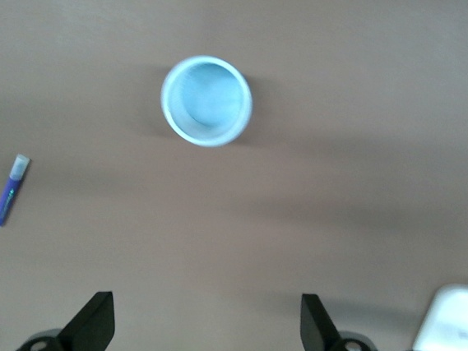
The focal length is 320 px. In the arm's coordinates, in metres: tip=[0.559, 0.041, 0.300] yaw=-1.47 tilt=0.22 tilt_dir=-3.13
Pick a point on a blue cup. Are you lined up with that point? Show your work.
Blue cup: pixel (206, 94)
Going straight down, the gripper lands at: (226, 157)
Error right in the image ≈ -0.025 m
Error up in the image ≈ 0.087 m
Image right, in the arm's axes = (cos(yaw), sin(yaw)) = (cos(-1.47), sin(-1.47)) = (0.101, -0.995)
Image up, in the arm's axes = (-sin(yaw), cos(yaw)) = (0.995, 0.101)
Move = error right · image right + error up · image up = -0.025 · (0.101, -0.995) + 0.087 · (0.995, 0.101) = (0.084, 0.034) m
Target = tip + move = (0.559, 0.041) + (0.084, 0.034) = (0.643, 0.075) m
Distance to move = √(0.084² + 0.034²) = 0.091 m
Lined up (within 0.02 m)? 0.091 ≥ 0.02, so no
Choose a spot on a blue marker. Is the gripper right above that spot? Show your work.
Blue marker: pixel (20, 163)
Going straight down, the gripper lands at: (226, 157)
Error right in the image ≈ -0.293 m
Error up in the image ≈ -0.004 m
Image right, in the arm's axes = (cos(yaw), sin(yaw)) = (cos(-1.47), sin(-1.47)) = (0.101, -0.995)
Image up, in the arm's axes = (-sin(yaw), cos(yaw)) = (0.995, 0.101)
Move = error right · image right + error up · image up = -0.293 · (0.101, -0.995) + (-0.004) · (0.995, 0.101) = (-0.034, 0.291) m
Target = tip + move = (0.559, 0.041) + (-0.034, 0.291) = (0.525, 0.332) m
Distance to move = √((-0.034)² + 0.291²) = 0.293 m
Lined up (within 0.02 m)? 0.293 ≥ 0.02, so no
